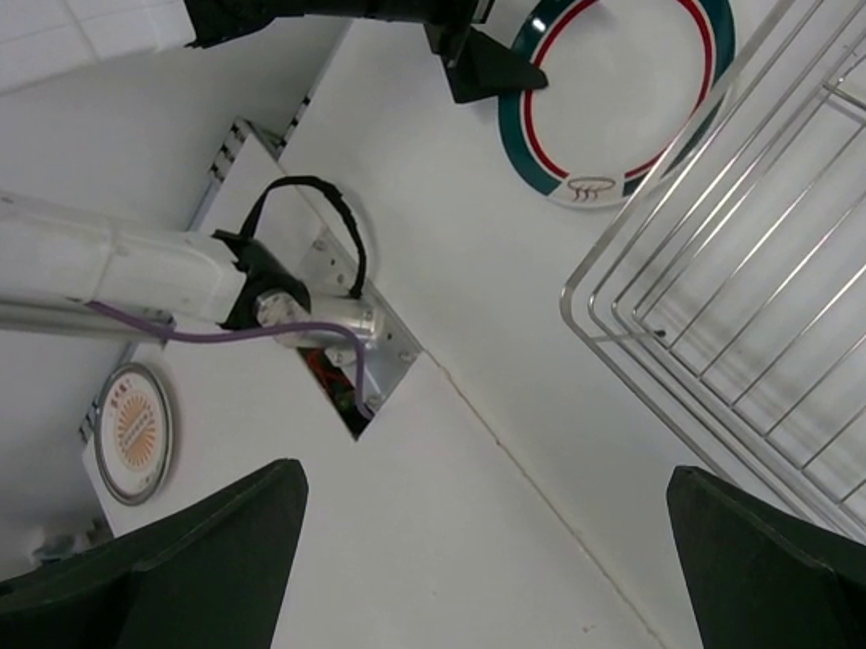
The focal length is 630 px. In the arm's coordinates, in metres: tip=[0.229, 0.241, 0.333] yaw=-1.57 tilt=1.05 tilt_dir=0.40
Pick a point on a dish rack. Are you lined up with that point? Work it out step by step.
Dish rack: at (785, 293)
Spot straight below the gripper: (765, 447)
Offset right in the image ≈ 0.017 m
Offset up in the image ≈ 0.107 m
Image right, in the arm's axes = (cos(yaw), sin(yaw)) = (cos(-1.57), sin(-1.57)) = (0.001, -1.000)
Image up, in the arm's axes = (-sin(yaw), cos(yaw)) = (1.000, 0.001)
Move = offset right · image right + offset up · image up = 0.017 · (0.001, -1.000) + 0.107 · (1.000, 0.001) = (0.107, -0.017) m
New position = tip + move = (0.229, 0.241) + (0.107, -0.017) = (0.336, 0.224) m
Length of the move = √(0.107² + (-0.017)²) = 0.108 m
Lined up (within 0.02 m)? 0.108 ≥ 0.02, so no
